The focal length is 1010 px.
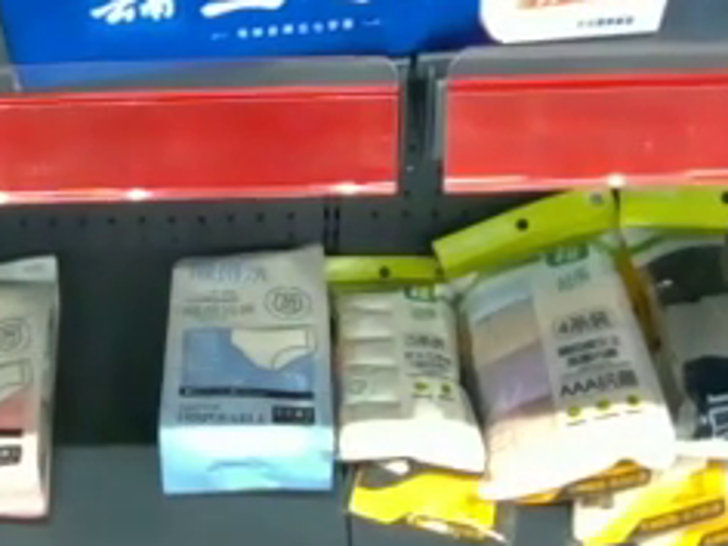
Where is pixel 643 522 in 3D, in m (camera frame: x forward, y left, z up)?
(0.650, -0.171, -0.156)

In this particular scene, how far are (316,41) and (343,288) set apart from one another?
17.38 inches

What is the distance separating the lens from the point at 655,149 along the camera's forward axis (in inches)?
13.68

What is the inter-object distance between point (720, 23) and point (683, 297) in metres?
0.360

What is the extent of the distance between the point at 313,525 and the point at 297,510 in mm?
15

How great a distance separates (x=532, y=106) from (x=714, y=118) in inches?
2.47

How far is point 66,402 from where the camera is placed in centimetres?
70.6

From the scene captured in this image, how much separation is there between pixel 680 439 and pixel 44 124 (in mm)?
454

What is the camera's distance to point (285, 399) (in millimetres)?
670

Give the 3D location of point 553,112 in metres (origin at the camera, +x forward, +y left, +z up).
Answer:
(0.336, -0.060, 0.052)

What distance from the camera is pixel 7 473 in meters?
0.634

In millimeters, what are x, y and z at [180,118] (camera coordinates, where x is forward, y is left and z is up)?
(323, 60, 50)

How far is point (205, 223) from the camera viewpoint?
0.758 metres

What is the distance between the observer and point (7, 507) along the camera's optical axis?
639mm

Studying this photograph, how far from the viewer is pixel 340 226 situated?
0.769 meters

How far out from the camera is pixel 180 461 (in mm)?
654

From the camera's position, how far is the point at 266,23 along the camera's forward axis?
1.027ft

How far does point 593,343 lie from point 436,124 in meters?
0.377

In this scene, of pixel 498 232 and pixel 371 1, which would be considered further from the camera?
pixel 498 232

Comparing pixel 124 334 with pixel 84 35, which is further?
pixel 124 334

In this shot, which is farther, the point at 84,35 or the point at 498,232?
the point at 498,232
